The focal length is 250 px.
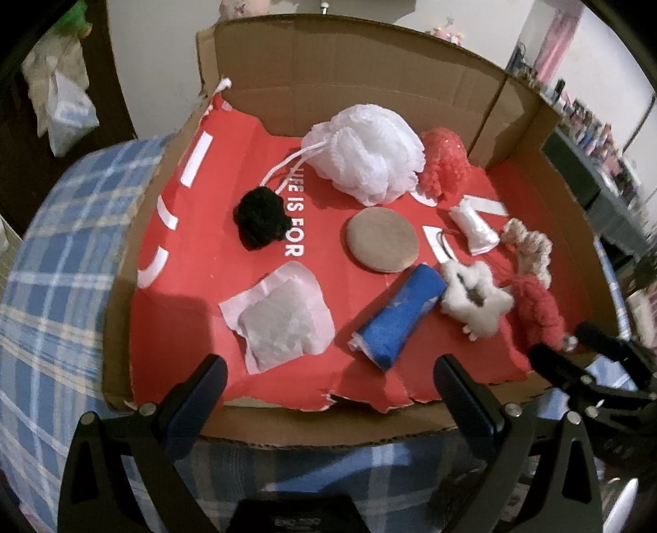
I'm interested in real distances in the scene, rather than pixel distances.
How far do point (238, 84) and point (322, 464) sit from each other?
0.300 m

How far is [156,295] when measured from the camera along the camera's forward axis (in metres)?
0.115

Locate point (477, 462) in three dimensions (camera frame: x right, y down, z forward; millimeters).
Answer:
(106, 135, 114)

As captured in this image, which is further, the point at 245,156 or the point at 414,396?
the point at 245,156

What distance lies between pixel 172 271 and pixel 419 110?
261mm

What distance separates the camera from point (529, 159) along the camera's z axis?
8.53 inches

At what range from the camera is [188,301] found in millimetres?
128

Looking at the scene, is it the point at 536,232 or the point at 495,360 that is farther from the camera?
the point at 536,232

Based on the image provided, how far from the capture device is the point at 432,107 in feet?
0.682

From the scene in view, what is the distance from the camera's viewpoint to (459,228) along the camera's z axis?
0.207 meters

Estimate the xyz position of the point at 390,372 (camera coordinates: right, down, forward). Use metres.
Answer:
(0.037, 0.062, 0.137)

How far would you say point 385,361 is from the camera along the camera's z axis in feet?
0.430

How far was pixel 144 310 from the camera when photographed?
10.2cm

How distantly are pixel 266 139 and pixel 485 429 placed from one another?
0.275 meters

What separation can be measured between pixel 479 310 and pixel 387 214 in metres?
0.098

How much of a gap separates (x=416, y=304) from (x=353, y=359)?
0.165 ft

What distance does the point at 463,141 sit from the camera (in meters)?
0.241

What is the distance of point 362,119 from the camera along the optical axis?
6.22 inches

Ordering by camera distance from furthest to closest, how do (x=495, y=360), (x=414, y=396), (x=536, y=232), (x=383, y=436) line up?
(x=536, y=232)
(x=495, y=360)
(x=414, y=396)
(x=383, y=436)

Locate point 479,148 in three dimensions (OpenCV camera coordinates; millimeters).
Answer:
(183, -149, 245)

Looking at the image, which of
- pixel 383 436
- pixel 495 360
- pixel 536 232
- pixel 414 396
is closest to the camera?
pixel 383 436

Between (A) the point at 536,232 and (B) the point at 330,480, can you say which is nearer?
(B) the point at 330,480

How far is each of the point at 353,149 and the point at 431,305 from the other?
116 mm
